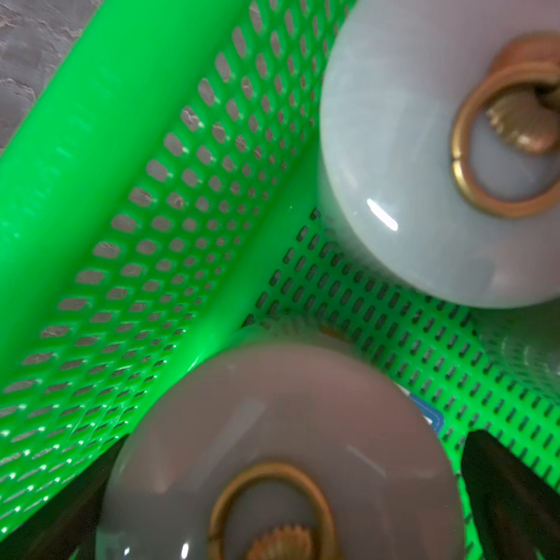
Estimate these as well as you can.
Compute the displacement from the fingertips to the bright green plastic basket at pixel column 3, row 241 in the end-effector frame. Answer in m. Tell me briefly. That's 0.059 m left, 0.063 m up and 0.003 m back.
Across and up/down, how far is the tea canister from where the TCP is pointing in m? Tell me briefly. Go 0.005 m left and 0.031 m up.
